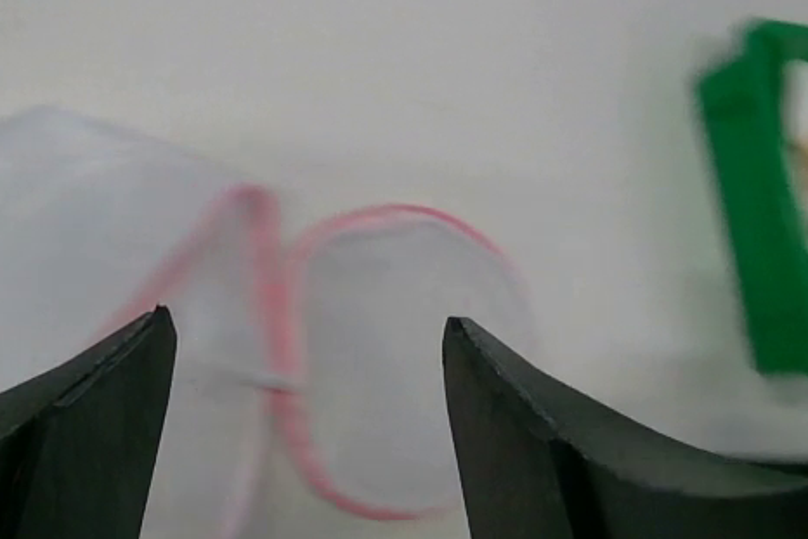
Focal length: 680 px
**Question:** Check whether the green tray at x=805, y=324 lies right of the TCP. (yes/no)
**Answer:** Yes.

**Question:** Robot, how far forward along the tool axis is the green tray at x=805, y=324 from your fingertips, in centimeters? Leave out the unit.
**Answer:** 14.9

